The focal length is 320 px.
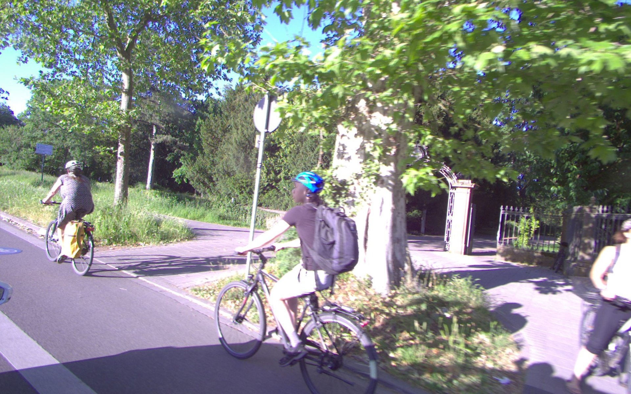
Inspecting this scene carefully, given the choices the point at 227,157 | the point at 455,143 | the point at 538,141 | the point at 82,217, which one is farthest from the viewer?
the point at 227,157

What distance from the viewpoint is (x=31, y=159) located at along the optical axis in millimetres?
50184

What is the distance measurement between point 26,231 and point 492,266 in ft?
44.5

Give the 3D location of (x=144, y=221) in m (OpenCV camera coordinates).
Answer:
(-4.90, 0.41, 9.21)

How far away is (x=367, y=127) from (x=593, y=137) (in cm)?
282

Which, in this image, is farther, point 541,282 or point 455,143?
point 541,282

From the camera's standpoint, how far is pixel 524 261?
13.2 meters

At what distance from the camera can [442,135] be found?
524cm

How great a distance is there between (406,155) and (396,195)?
64 cm

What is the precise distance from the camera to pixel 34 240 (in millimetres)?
7182

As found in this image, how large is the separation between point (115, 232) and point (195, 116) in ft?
179

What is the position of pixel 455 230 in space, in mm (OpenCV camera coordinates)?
(6234, 1097, 14625)

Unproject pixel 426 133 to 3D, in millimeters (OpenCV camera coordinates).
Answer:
(1505, -967, 4477)

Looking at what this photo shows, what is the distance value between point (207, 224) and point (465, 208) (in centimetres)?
1154

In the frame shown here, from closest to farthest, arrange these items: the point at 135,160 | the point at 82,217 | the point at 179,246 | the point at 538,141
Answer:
the point at 538,141
the point at 82,217
the point at 179,246
the point at 135,160

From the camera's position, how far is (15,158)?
49.1 meters

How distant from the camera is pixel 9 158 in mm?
52730

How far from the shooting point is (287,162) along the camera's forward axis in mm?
32501

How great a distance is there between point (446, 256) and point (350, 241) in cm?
1182

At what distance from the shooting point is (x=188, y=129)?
55412 millimetres

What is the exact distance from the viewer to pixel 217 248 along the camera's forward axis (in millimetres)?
8502

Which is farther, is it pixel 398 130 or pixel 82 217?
pixel 82 217

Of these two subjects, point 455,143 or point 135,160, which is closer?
point 455,143
